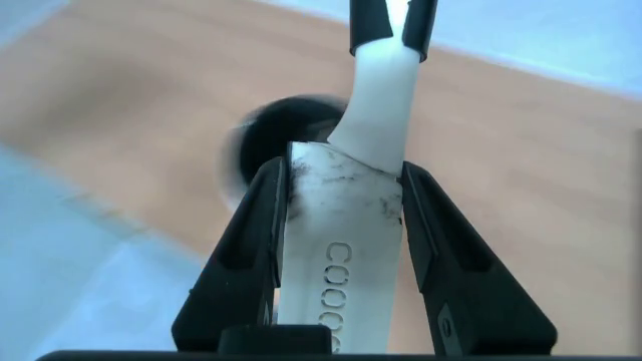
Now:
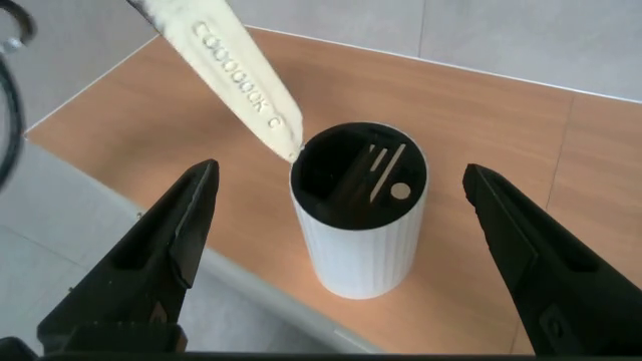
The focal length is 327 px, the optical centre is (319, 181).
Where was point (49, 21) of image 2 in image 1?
out of view
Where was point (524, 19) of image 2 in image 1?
out of view
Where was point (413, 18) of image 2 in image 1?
out of view
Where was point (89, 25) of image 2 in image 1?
out of view
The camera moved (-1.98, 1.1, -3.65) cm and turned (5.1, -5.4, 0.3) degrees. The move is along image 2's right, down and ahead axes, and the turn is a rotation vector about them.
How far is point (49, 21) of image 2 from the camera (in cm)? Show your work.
Match in image 1: out of view, so can't triangulate
Depth ≈ 74.4 cm
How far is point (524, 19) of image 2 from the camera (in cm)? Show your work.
Match in image 1: out of view, so can't triangulate
Depth ≈ 55.9 cm
